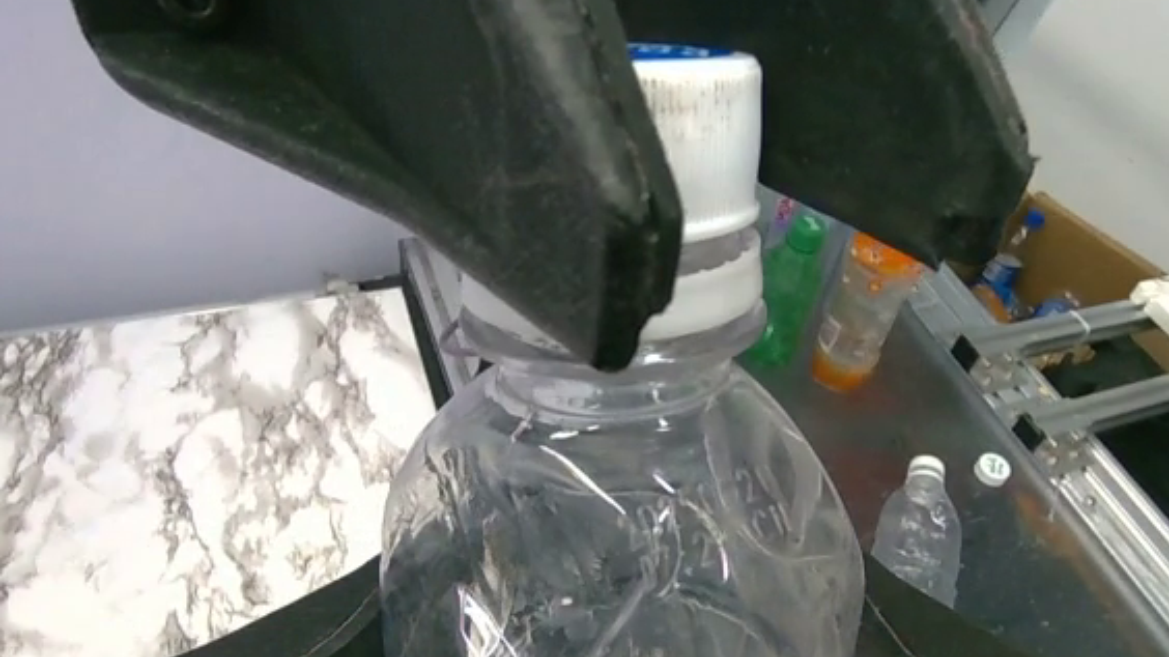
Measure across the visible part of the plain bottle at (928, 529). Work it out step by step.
True size ≈ 6.4 cm
Endpoints: (880, 523), (960, 534)
Size in pixels = sqrt((960 - 880)^2 + (534 - 523)^2) = 81 px
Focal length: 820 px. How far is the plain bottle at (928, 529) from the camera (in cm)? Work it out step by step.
Depth = focal length * true size / size in pixels = 820 * 6.4 / 81 = 64.8 cm
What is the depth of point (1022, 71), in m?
2.32
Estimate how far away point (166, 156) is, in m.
0.66
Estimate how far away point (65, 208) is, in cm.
65.9
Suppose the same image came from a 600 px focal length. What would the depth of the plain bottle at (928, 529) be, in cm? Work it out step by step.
Depth = focal length * true size / size in pixels = 600 * 6.4 / 81 = 47.4 cm
